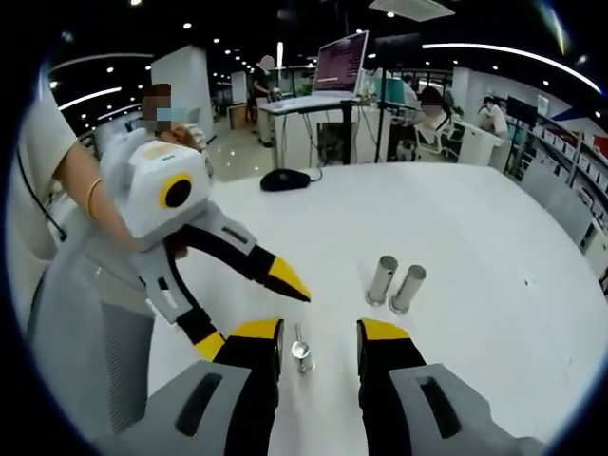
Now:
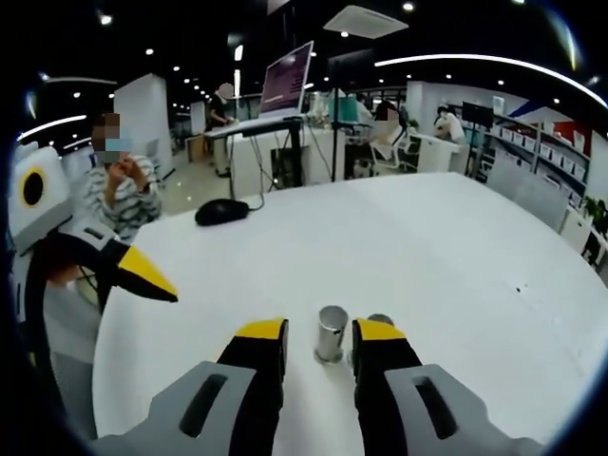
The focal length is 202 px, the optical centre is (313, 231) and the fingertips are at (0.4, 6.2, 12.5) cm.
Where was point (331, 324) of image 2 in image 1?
[387, 266]
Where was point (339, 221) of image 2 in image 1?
[388, 200]
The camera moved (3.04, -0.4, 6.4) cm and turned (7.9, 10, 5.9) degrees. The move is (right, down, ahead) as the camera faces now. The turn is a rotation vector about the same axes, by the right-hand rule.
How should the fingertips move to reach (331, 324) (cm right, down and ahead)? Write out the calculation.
Match in image 1: (387, 266)
Lens distortion: too large to triangulate
Estimated depth ≈ 11.5 cm
Right of the camera ≈ 1.1 cm
Down from the camera ≈ 5.7 cm
Offset = (right, down, depth) - fingertips = (1.1, 5.7, 11.5) - (0.4, 6.2, 12.5) = (0.7, -0.5, -1.0) cm
Between the fingers? yes
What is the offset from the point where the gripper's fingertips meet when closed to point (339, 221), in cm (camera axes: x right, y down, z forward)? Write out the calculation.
Match in image 1: (388, 200)
Lens distortion: small
Without the rotation = (388, 200) rotated by (-7.9, -10, -5.9) degrees = (347, 224)
Disparity in x = 347 - 339 = 8 px, too small to triangulate
Estimated depth ≈ 34.7 cm
Right of the camera = (x - centre x) · depth / focal length = (339 - 313) · 34.7 / 202 = 4.5 cm
Down from the camera = (y - centre y) · depth / focal length = (221 - 231) · 34.7 / 202 = -1.7 cm
Offset = (right, down, depth) - fingertips = (4.5, -1.7, 34.7) - (0.4, 6.2, 12.5) = (4.1, -7.9, 22.2) cm
Between the fingers? no
